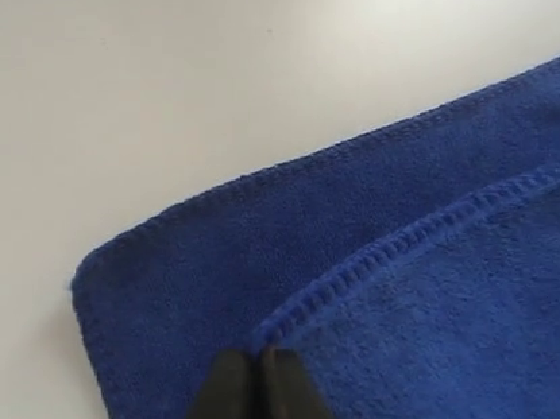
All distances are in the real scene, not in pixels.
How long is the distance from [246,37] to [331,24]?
35 mm

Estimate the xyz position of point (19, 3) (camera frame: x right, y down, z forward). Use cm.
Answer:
(-9.0, -7.2, 22.9)

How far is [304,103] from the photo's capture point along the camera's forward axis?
0.243 metres

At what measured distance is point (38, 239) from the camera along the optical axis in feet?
0.659

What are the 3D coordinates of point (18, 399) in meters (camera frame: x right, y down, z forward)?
(-0.074, 0.054, 0.184)

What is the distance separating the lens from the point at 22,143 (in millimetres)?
211

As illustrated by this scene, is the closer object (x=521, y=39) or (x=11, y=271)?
(x=11, y=271)

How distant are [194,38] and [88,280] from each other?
0.328 feet

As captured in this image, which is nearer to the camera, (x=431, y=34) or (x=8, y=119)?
(x=8, y=119)

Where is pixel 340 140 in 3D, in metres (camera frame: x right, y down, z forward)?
(0.022, -0.025, 0.240)

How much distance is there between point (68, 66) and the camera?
225 millimetres

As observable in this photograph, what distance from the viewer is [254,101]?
238 millimetres

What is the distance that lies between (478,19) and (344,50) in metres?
0.062

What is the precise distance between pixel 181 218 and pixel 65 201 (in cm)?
3.7

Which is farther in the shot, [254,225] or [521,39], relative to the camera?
[521,39]

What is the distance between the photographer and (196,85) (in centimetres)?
23.5

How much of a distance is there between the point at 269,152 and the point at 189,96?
0.113 ft

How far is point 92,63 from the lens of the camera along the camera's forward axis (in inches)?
8.97

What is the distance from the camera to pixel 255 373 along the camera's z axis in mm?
104

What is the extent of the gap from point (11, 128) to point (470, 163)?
0.154 metres

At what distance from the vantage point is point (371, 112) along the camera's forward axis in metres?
0.248
